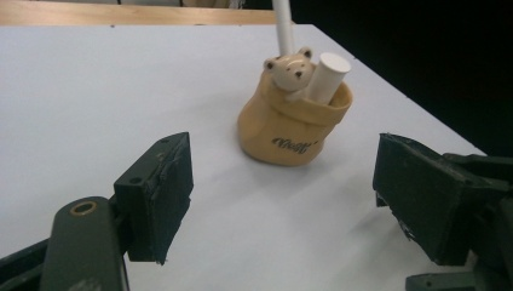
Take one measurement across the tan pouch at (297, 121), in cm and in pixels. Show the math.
Physical size ≈ 8.4 cm
Edge pixels: (240, 113), (333, 127)
Size in pixels = √((333 − 240)² + (127 − 113)²) = 94 px
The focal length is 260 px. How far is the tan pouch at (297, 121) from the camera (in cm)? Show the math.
Depth = focal length × physical size ÷ size in pixels = 260 × 8.4 ÷ 94 = 23.2 cm
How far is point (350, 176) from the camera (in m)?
0.274
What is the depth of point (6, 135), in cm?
18.7
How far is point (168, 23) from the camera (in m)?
0.413
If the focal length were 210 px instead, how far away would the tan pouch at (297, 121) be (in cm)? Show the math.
Depth = focal length × physical size ÷ size in pixels = 210 × 8.4 ÷ 94 = 18.8 cm
